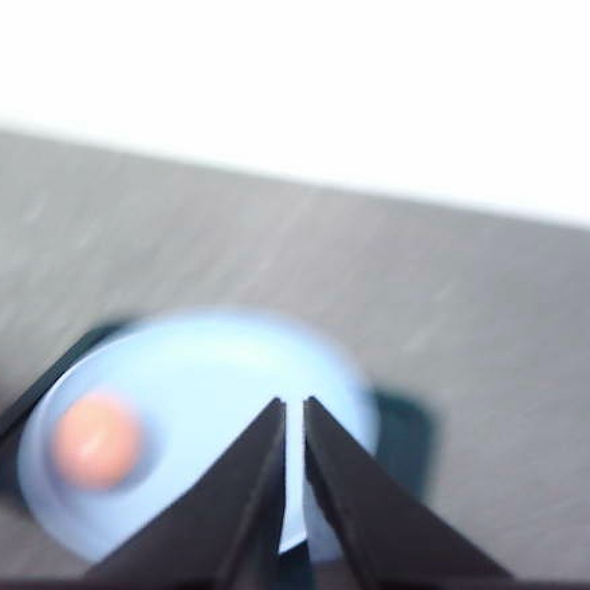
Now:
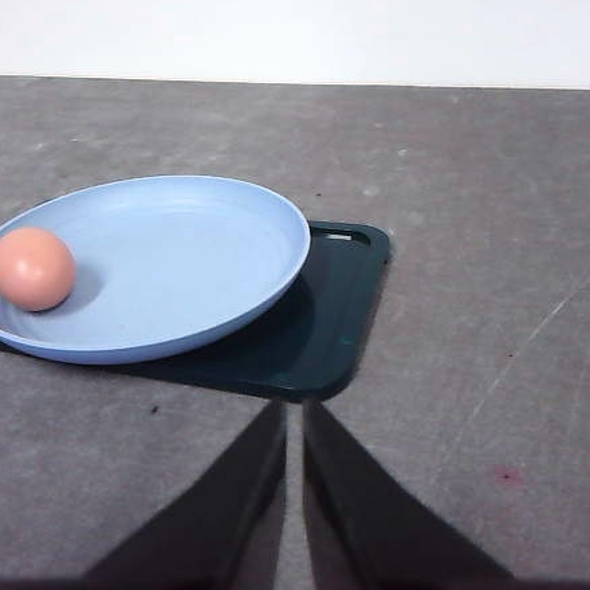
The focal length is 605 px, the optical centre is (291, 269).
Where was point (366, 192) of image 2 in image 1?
[405, 349]
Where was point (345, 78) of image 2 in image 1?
[383, 186]
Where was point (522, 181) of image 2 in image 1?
[561, 351]
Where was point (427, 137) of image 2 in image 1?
[465, 276]
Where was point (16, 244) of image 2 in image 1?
[84, 425]
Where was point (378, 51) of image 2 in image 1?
[420, 167]
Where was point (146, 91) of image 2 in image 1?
[187, 177]
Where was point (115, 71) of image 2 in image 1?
[156, 149]
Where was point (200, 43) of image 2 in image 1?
[244, 135]
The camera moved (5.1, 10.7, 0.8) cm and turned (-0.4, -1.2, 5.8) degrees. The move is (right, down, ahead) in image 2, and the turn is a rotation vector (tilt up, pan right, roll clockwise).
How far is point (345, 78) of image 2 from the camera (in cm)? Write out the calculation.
Same point in image 1: (383, 186)
Lens distortion: small
Corrected for the turn = (383, 186) rotated by (0.4, 1.2, -5.8) degrees = (387, 172)
Parallax in y = 172 − 78 = 94 px
Pixels from centre = 172 − 269 = -97 px
Depth = (focal length × move down − pixels from centre × move ahead) ÷ parallax = (605 × 10.7 − (-97) × 0.8) ÷ 94 = (6473.5 − (-77.6)) ÷ 94 = 6551.1 ÷ 94 = 69.7 cm
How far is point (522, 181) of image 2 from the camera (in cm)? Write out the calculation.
Same point in image 1: (561, 351)
Lens distortion: small
Corrected for the turn = (561, 351) rotated by (0.4, 1.2, -5.8) degrees = (583, 319)
Parallax in y = 319 − 181 = 138 px
Pixels from centre = 319 − 269 = 50 px
Depth = (focal length × move down − pixels from centre × move ahead) ÷ parallax = (605 × 10.7 − 50 × 0.8) ÷ 138 = (6473.5 − 40) ÷ 138 = 6433.5 ÷ 138 = 46.6 cm
